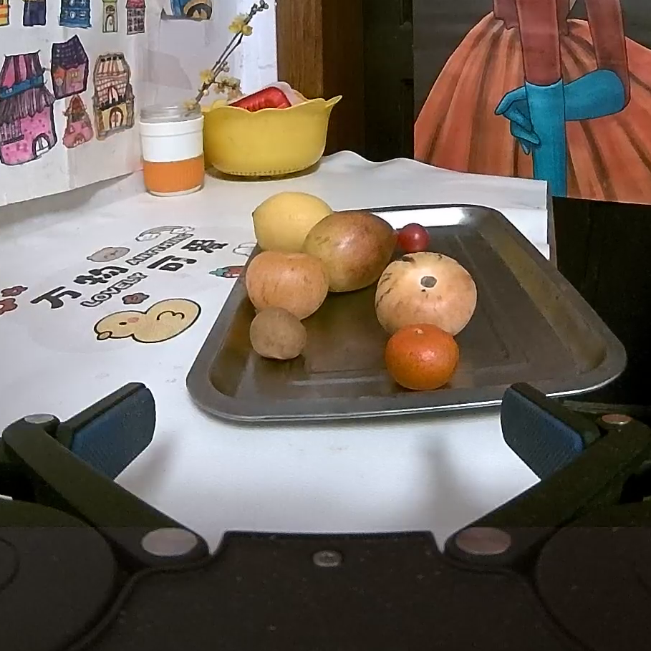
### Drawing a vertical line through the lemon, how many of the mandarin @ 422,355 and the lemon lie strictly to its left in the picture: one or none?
none

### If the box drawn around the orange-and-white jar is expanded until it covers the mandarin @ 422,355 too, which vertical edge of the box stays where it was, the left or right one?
left

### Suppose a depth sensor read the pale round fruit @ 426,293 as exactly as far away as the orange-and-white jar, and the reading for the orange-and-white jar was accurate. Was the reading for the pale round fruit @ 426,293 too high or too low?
too high

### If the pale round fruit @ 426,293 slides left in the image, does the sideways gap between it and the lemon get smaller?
yes

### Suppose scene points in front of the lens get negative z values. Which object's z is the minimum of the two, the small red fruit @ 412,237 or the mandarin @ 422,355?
the small red fruit

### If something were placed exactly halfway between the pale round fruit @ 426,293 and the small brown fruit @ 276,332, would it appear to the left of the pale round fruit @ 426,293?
yes

